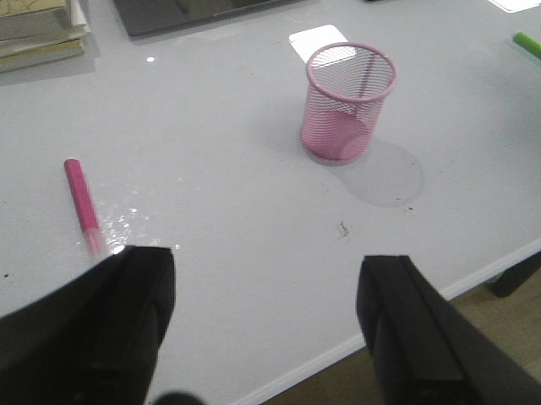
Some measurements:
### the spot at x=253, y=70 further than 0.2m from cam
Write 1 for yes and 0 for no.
1

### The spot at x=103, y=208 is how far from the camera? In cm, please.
It's roughly 42.0cm from the lens.

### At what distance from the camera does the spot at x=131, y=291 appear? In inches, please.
I'd estimate 3.7in.

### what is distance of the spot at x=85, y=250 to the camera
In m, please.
Somewhere near 0.393m.

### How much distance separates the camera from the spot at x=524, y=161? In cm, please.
It's 47.0cm away.

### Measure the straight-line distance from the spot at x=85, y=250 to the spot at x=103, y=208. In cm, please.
roughly 4.6cm

